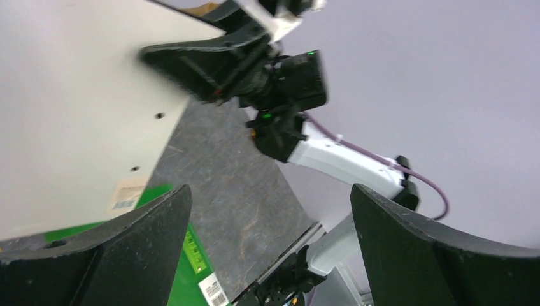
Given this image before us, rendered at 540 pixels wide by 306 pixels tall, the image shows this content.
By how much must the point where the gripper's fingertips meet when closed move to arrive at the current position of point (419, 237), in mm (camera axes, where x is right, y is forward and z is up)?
(44, -71, -5)

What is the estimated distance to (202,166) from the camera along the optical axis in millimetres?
737

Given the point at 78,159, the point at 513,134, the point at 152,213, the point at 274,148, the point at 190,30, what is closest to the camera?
the point at 152,213

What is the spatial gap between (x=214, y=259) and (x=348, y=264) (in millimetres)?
539

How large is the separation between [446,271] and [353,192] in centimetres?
7.7

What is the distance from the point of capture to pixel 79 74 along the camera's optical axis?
0.703ft

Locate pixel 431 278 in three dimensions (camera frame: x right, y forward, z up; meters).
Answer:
(0.042, 0.073, -0.033)

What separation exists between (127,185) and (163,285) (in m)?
0.272

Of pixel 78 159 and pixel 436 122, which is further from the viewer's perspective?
pixel 436 122

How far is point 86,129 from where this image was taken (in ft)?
0.827

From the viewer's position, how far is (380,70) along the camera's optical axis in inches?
31.28

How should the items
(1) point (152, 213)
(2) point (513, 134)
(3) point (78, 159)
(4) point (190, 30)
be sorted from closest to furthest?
(1) point (152, 213) < (4) point (190, 30) < (3) point (78, 159) < (2) point (513, 134)

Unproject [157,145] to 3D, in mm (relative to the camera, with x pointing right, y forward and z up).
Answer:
(-136, 320, 10)

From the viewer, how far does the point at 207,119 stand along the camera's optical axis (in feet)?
2.773

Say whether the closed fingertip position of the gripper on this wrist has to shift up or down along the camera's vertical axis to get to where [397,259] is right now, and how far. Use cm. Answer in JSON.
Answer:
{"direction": "down", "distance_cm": 1.7}

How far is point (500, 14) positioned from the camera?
25.11 inches

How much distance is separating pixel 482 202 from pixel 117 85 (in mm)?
866

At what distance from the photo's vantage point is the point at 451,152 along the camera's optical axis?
0.740 m

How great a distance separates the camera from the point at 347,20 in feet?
2.673

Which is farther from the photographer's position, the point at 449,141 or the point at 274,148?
the point at 449,141

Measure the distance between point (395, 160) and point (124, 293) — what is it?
0.452 m

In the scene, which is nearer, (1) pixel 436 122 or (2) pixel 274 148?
(2) pixel 274 148

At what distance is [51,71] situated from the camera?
20.2 centimetres

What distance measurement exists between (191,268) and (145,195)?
181 mm

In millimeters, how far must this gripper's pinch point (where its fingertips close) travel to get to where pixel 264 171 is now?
772

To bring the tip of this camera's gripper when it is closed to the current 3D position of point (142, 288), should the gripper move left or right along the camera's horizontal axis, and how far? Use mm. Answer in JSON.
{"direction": "left", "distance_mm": 42}

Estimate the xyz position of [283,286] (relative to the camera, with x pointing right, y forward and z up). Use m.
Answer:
(0.022, 0.692, -0.335)
